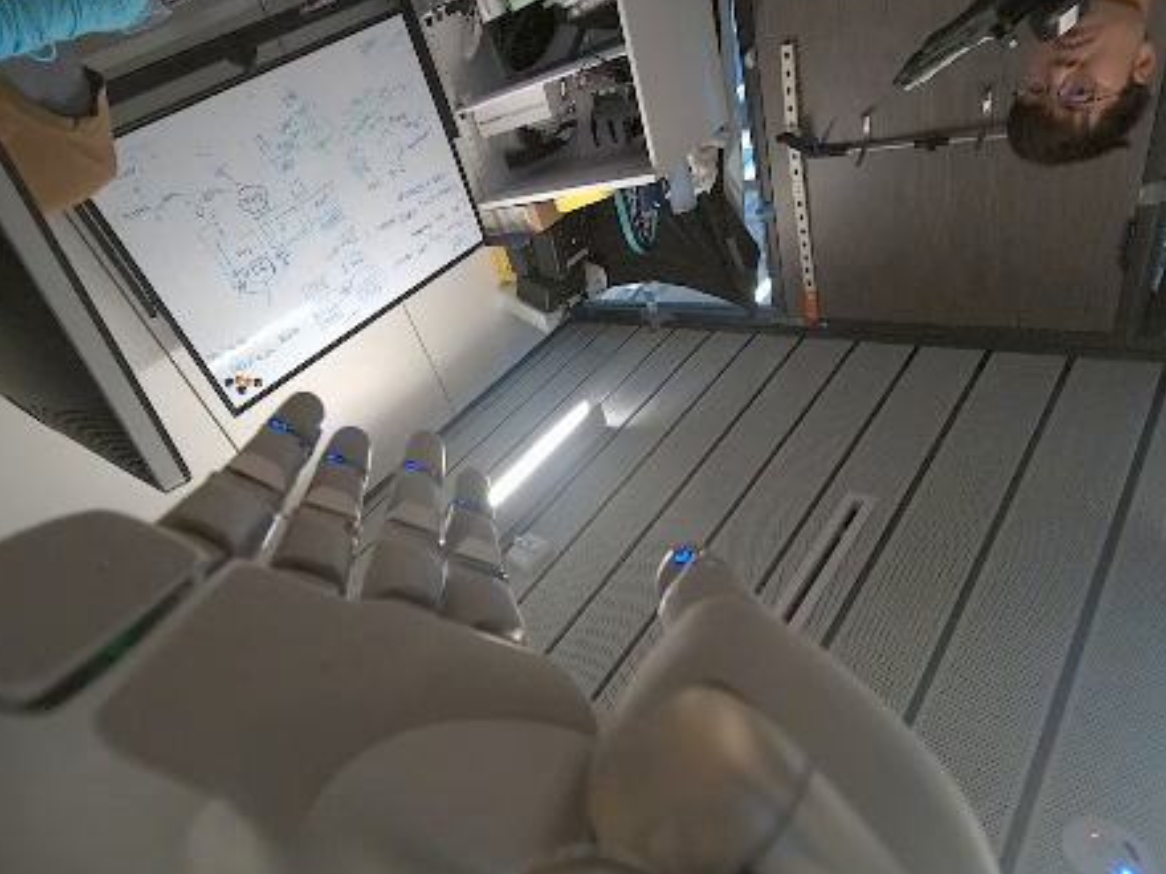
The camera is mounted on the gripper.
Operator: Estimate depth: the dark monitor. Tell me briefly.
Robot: Depth: 397 mm.
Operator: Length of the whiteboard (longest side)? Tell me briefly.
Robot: 1069 mm or so.
